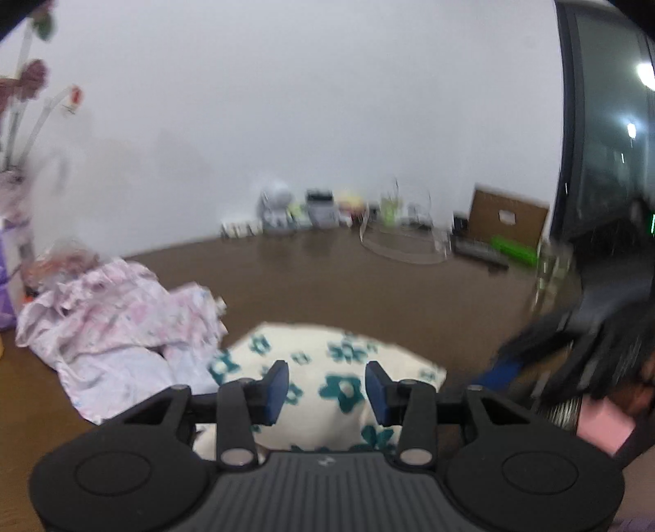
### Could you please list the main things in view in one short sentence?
I can see a brown table with two crumpled cloths, flowers, a brown box and assorted small items, with a black gripper in front.

### Find the depth of the crumpled pink-and-white garment at column 118, row 323. Measure in millimetres. Leave out the unit.
264

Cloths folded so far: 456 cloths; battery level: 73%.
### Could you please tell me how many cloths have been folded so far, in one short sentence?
So far, 456 cloths have been folded.

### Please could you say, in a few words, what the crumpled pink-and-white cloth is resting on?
On the brown table

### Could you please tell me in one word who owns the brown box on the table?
Unknown

### distance from camera to the cardboard box at column 507, row 221 in millimetres? Leave out the unit.
1233

